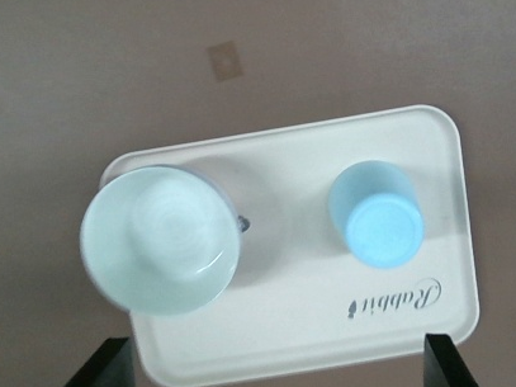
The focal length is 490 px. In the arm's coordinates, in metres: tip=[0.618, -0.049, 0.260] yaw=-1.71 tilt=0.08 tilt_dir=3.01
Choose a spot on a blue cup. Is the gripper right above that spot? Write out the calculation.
Blue cup: pixel (374, 209)
Going straight down, the gripper lands at: (299, 180)
Offset right in the picture ≈ 0.054 m
Offset up in the picture ≈ -0.005 m
Picture right, in the arm's axes = (cos(yaw), sin(yaw)) = (cos(-1.71), sin(-1.71)) = (-0.139, -0.990)
Picture up, in the arm's axes = (-sin(yaw), cos(yaw)) = (0.990, -0.139)
Move = offset right × picture right + offset up × picture up = 0.054 × (-0.139, -0.990) + (-0.005) × (0.990, -0.139) = (-0.012, -0.053) m
Goal = tip + move = (0.618, -0.049) + (-0.012, -0.053) = (0.606, -0.102) m
Distance to move = √((-0.012)² + (-0.053)²) = 0.054 m
Lined up (within 0.02 m)? 0.054 ≥ 0.02, so no
